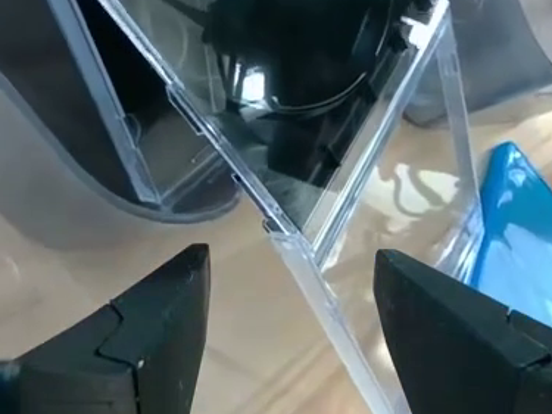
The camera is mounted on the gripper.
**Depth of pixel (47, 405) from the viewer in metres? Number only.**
0.035

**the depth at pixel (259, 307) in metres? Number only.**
0.185

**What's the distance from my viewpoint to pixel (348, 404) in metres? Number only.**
0.197

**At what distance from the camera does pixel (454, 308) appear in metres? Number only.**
0.078

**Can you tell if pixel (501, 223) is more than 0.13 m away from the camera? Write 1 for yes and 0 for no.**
1

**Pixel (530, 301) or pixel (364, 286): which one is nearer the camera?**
pixel (364, 286)

